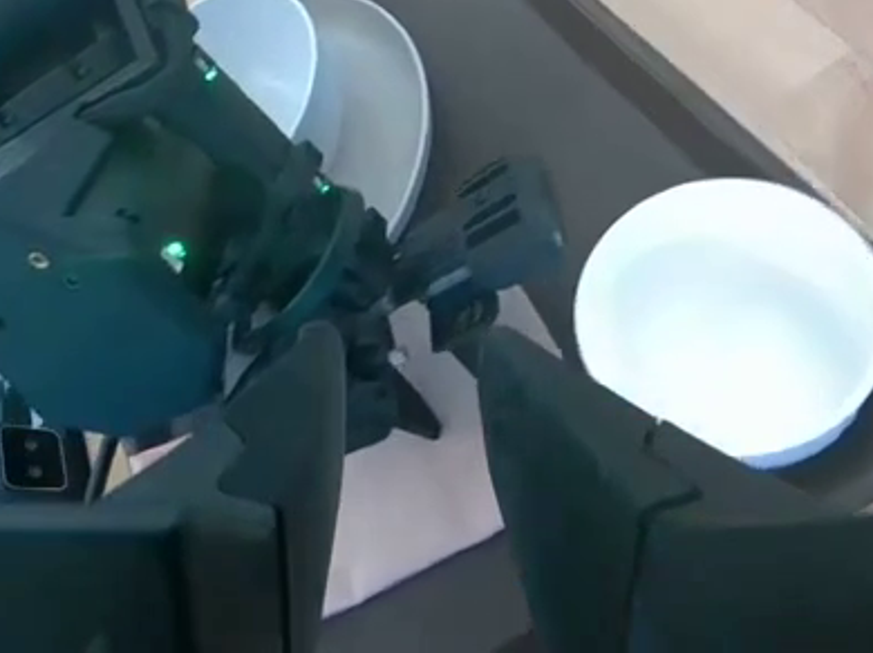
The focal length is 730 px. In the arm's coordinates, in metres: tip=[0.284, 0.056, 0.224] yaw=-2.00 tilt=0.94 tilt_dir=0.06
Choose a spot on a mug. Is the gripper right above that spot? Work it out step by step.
Mug: pixel (728, 320)
Spot straight below the gripper: (688, 504)
Error right in the image ~ 0.029 m
Error up in the image ~ 0.063 m
Image right, in the arm's axes = (cos(yaw), sin(yaw)) = (cos(-2.00), sin(-2.00)) = (-0.416, -0.909)
Image up, in the arm's axes = (-sin(yaw), cos(yaw)) = (0.909, -0.416)
Move = error right * image right + error up * image up = 0.029 * (-0.416, -0.909) + 0.063 * (0.909, -0.416) = (0.045, -0.053) m
Goal = tip + move = (0.284, 0.056) + (0.045, -0.053) = (0.329, 0.003) m
Length of the move = sqrt(0.045**2 + (-0.053)**2) = 0.070 m
Lined up (within 0.02 m)? 0.070 >= 0.02, so no
